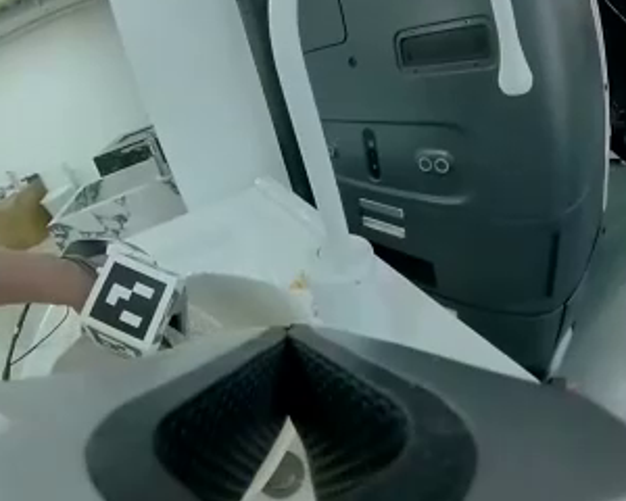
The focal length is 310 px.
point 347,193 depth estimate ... 24.1 in
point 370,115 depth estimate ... 18.0 in
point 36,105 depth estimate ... 103.2 in
